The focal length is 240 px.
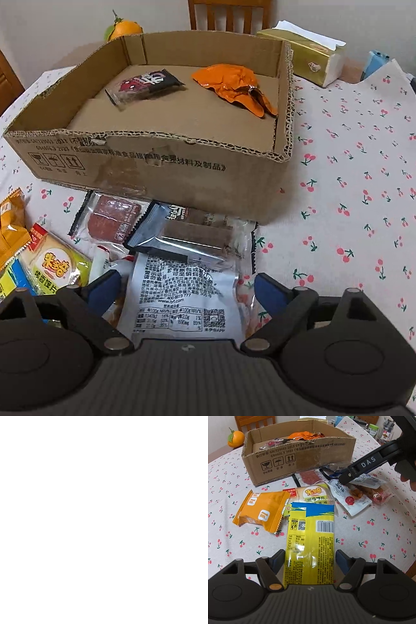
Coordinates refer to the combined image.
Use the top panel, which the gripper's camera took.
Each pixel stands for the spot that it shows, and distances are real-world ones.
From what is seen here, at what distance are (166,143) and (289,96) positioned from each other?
0.340 ft

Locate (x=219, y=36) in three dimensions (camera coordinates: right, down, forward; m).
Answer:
(0.021, -0.240, 0.271)

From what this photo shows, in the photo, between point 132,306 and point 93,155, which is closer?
point 132,306

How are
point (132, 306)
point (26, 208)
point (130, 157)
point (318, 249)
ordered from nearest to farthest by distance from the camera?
point (132, 306)
point (130, 157)
point (318, 249)
point (26, 208)

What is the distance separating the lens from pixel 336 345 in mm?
50

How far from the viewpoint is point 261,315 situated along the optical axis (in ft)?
0.502

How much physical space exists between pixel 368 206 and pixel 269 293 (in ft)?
0.522

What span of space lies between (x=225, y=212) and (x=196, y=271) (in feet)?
0.181

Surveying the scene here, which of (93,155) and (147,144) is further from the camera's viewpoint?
(93,155)

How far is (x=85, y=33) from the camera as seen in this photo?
100.1 cm

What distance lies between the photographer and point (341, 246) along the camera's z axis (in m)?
0.178

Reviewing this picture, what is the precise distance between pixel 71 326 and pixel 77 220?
0.156m

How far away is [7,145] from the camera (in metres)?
0.274

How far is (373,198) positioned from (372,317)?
182 mm

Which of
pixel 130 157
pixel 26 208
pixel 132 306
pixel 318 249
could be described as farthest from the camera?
pixel 26 208

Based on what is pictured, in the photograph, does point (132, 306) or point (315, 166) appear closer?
point (132, 306)

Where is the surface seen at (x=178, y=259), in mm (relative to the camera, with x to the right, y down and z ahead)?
(-20, 35, 156)

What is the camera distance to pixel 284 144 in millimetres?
132

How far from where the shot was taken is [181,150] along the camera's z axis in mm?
137

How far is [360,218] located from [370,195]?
3.7cm

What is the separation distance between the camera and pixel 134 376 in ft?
0.135

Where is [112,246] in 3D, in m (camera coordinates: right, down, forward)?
(-0.077, 0.031, 0.181)

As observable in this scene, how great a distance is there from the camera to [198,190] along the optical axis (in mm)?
168
